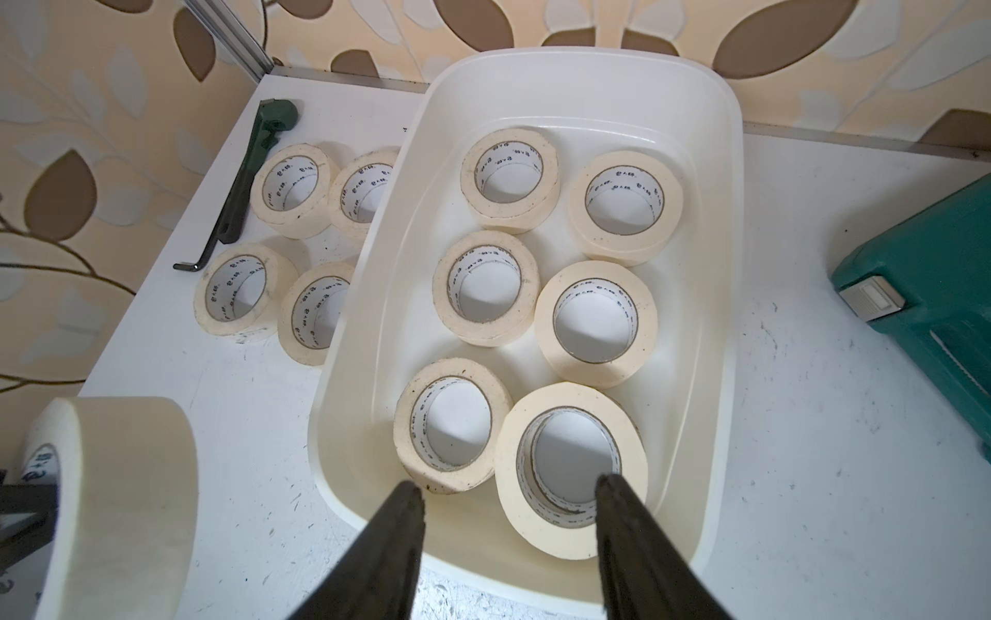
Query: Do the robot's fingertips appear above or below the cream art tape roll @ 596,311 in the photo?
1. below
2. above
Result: 1
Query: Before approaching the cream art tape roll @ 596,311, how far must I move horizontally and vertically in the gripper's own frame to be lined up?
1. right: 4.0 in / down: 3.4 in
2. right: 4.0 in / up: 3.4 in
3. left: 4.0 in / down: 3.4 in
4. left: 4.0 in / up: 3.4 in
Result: 1
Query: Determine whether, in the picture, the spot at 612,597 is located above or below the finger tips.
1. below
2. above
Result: 1
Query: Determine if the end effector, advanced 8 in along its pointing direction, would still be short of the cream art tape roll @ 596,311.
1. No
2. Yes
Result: 2
